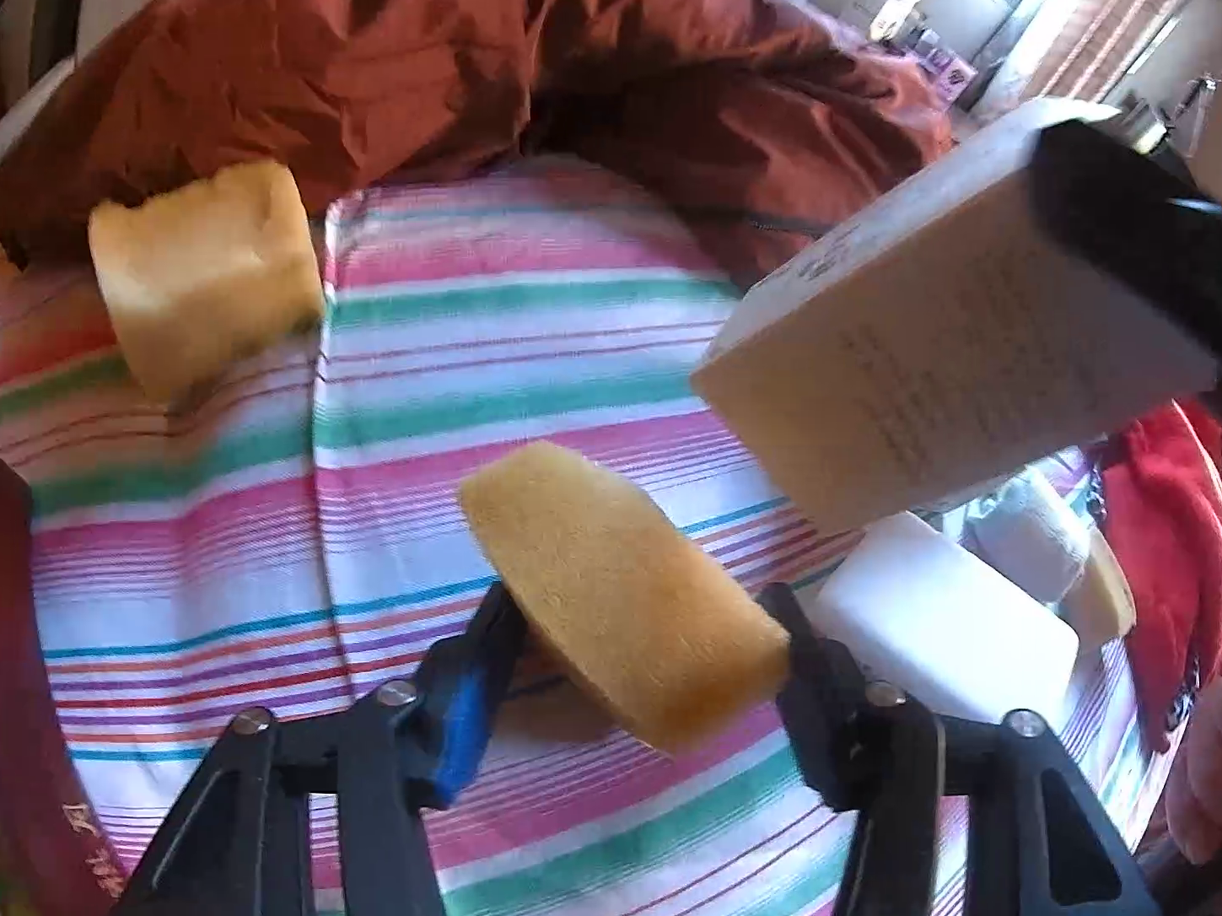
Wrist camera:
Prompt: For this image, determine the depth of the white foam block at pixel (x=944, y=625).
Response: 140 millimetres

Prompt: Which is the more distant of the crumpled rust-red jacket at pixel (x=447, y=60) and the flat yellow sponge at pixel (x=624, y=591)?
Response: the crumpled rust-red jacket

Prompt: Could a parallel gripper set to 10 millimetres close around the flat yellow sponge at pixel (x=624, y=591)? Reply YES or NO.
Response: NO

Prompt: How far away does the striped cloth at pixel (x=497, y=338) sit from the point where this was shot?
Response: 169 millimetres

